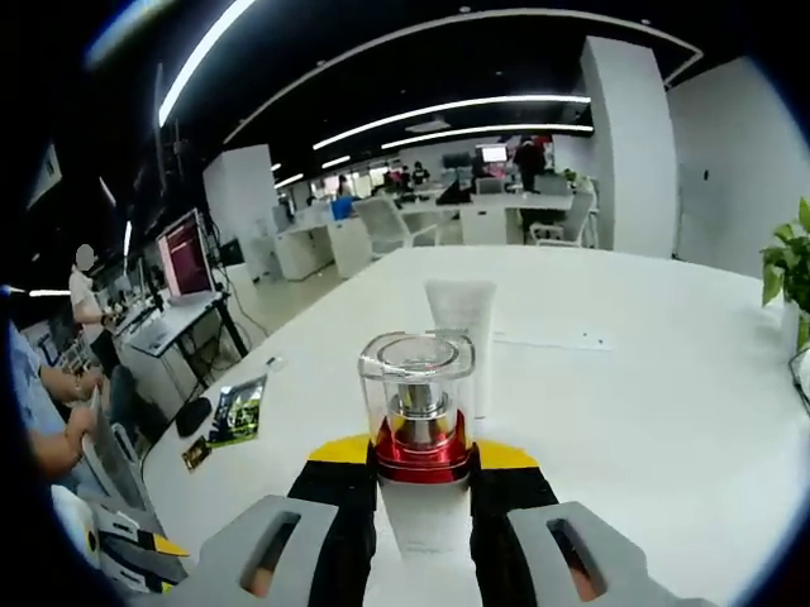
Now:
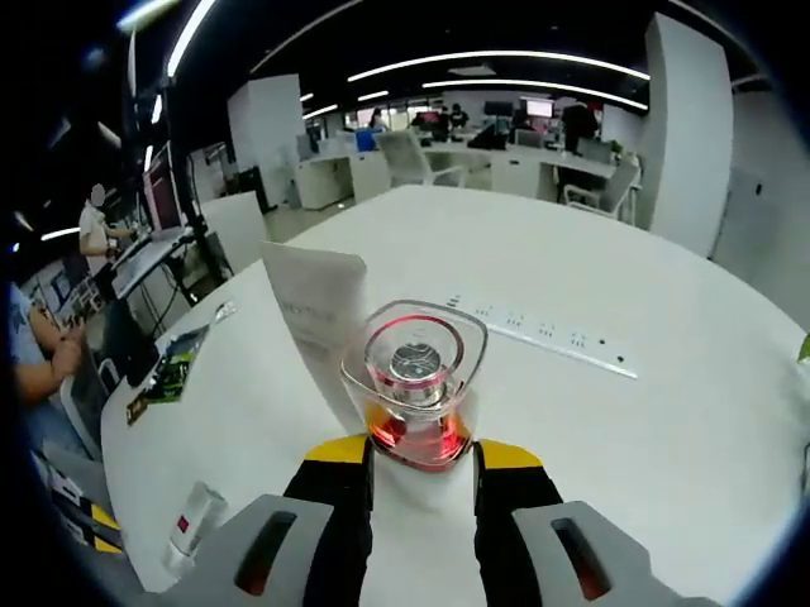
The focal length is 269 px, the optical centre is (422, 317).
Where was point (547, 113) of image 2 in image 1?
[502, 157]
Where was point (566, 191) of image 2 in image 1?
[532, 230]
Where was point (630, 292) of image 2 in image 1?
[599, 299]
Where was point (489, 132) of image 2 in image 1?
[454, 187]
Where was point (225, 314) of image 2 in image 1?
[279, 365]
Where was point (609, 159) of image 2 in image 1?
[565, 190]
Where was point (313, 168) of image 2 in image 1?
[291, 239]
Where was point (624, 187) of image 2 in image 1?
[583, 214]
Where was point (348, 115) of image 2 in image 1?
[314, 183]
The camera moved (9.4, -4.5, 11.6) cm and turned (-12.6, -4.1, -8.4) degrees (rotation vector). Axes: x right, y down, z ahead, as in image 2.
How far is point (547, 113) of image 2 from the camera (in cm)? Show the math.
In image 1: (502, 157)
Lens distortion: too large to triangulate
Depth by eye ≈ 307.8 cm
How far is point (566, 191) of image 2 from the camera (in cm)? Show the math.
In image 1: (532, 230)
Lens distortion: too large to triangulate
Depth by eye ≈ 162.0 cm
